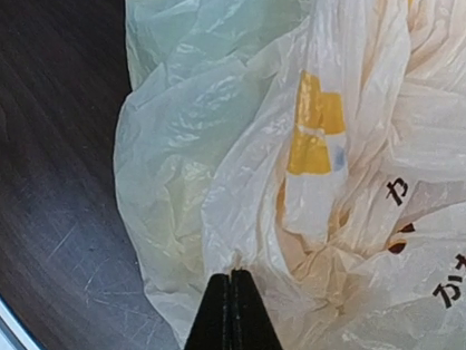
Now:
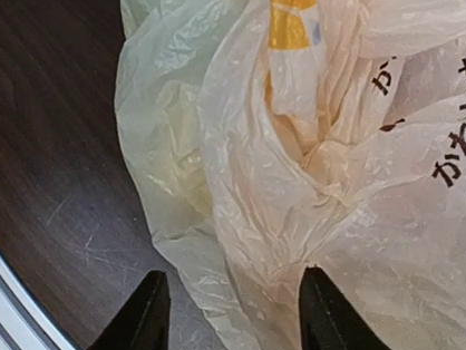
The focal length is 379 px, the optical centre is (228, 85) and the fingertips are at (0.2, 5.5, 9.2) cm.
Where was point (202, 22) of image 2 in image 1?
[210, 102]
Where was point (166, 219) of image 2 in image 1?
[162, 274]
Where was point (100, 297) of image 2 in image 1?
[101, 338]
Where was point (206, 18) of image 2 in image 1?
[215, 98]
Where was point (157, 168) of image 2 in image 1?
[156, 234]
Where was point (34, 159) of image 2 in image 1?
[29, 197]
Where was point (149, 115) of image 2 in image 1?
[149, 187]
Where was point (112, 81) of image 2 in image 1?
[110, 122]
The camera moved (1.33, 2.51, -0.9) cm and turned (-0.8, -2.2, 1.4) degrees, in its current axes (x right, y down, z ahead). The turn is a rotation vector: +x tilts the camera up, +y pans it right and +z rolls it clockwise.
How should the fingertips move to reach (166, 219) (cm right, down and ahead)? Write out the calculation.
In image 1: (162, 274)
Lens distortion: too large to triangulate
Depth by eye: about 16.9 cm
Right of the camera: about -2.9 cm
Down from the camera: about 6.3 cm
Offset = (right, down, depth) - fingertips = (-2.9, 6.3, 16.9) - (0.2, 5.5, 9.2) = (-3.1, 0.8, 7.7) cm
Between the fingers? no
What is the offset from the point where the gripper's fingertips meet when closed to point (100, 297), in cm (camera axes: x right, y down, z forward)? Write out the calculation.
In image 1: (101, 338)
Lens distortion: too large to triangulate
Depth by eye: about 21.7 cm
Right of the camera: about -8.6 cm
Down from the camera: about 14.2 cm
Offset = (right, down, depth) - fingertips = (-8.6, 14.2, 21.7) - (0.2, 5.5, 9.2) = (-8.8, 8.7, 12.5) cm
Between the fingers? no
